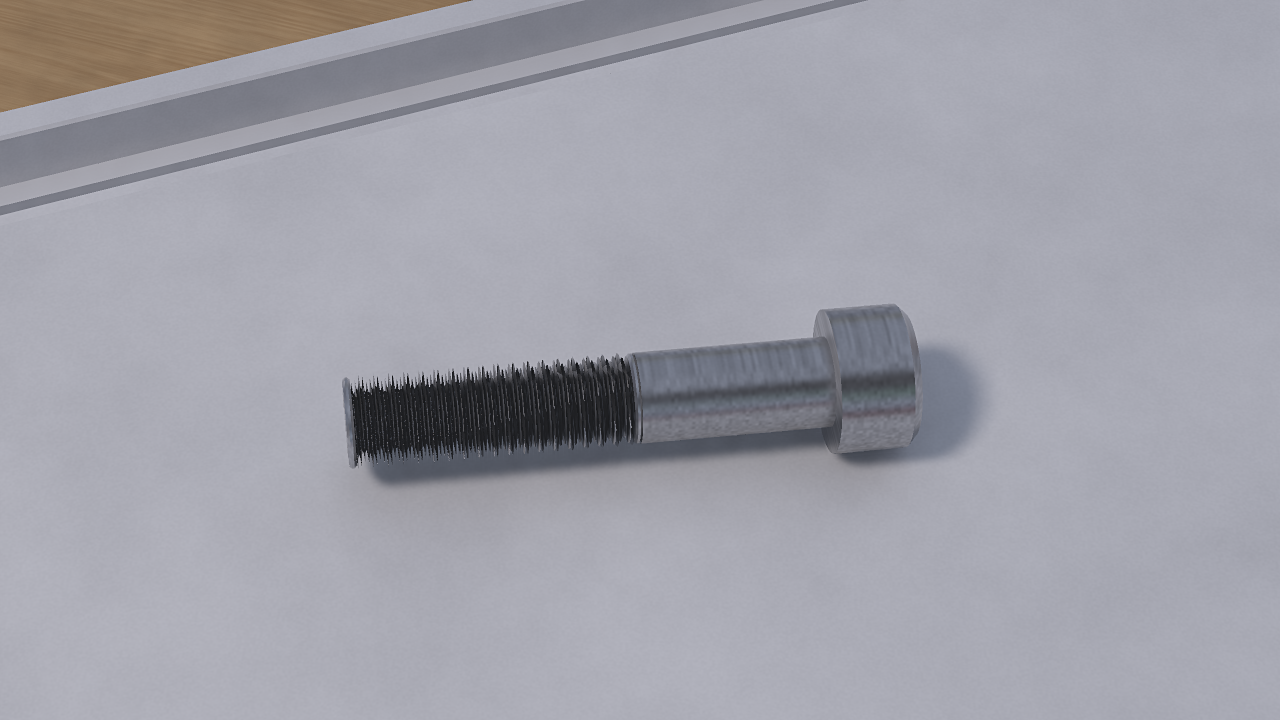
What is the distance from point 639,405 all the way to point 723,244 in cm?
7.4

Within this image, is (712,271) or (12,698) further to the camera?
(712,271)

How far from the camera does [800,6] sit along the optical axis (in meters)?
0.900

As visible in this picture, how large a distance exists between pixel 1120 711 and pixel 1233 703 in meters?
0.023

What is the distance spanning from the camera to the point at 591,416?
22.34 inches

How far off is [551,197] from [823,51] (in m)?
0.085

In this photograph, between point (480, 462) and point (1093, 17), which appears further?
point (1093, 17)

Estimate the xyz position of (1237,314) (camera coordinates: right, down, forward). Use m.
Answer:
(0.136, -0.010, 0.619)

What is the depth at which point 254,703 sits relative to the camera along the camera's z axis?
0.539m

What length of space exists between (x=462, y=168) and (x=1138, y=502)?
0.177 metres

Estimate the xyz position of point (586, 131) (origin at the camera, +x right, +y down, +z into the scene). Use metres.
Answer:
(-0.013, -0.055, 0.651)

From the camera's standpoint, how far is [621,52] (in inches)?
34.73

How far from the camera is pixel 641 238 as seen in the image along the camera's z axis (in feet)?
2.062

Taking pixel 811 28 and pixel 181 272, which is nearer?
pixel 181 272

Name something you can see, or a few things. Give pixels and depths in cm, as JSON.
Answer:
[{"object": "bolt", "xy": [664, 395], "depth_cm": 56.6}]

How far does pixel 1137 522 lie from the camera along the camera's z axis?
1.895 ft

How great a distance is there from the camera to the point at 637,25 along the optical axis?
0.887 meters

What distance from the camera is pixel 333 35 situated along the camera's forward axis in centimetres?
85.3
